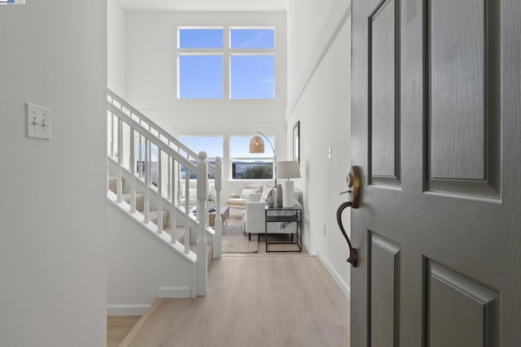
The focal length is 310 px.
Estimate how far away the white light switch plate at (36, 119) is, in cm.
113.6
